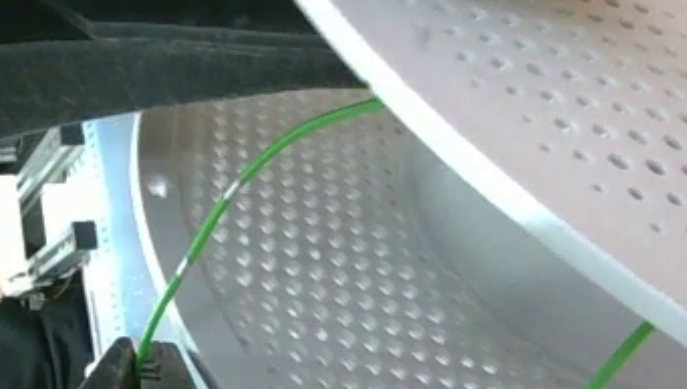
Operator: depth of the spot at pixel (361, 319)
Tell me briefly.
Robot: It's about 17 cm away.
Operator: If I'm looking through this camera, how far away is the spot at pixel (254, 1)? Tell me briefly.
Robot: About 12 cm.
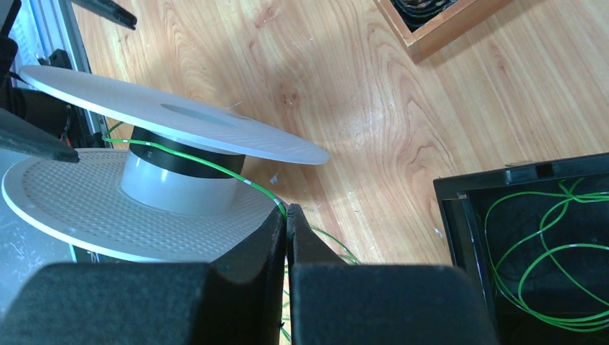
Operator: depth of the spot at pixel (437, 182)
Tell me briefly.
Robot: It's about 22 cm away.
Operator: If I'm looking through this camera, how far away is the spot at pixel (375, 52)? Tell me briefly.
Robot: About 27 cm.
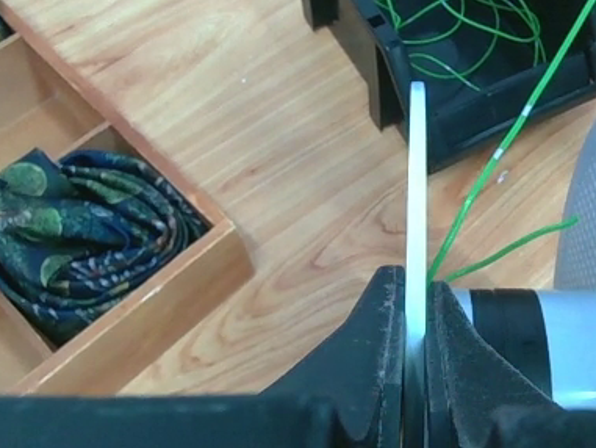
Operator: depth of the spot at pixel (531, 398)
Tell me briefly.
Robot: It's about 8 cm away.
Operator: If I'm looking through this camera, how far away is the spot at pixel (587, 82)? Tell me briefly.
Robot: About 34 cm.
